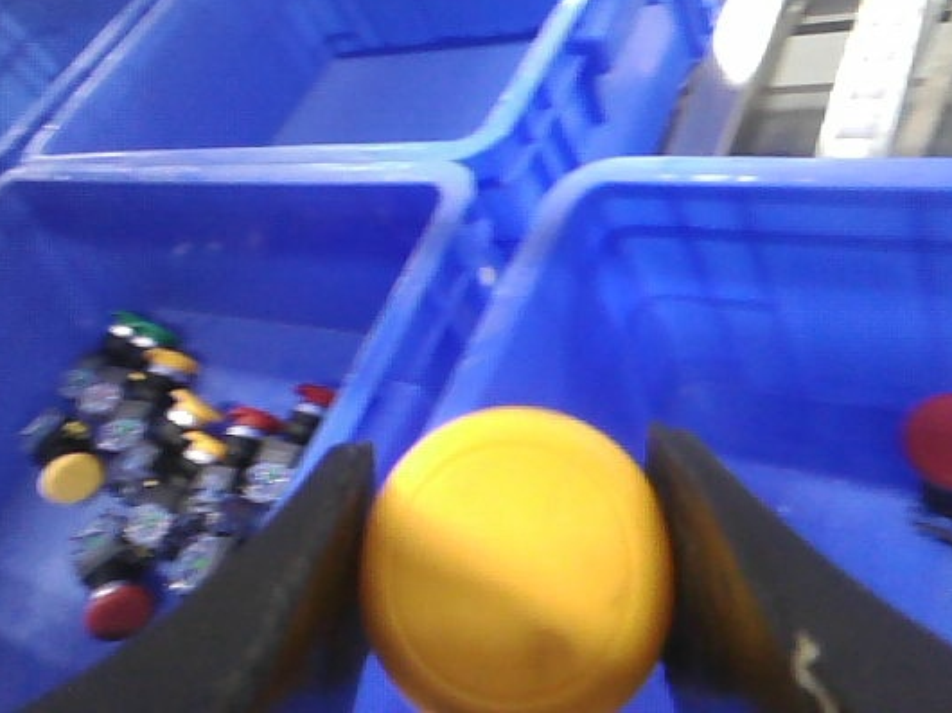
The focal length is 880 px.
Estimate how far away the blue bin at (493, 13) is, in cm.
70.2
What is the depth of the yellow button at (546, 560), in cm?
10.0
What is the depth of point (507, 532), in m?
0.099
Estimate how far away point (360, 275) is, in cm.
54.2
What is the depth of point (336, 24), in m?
0.868
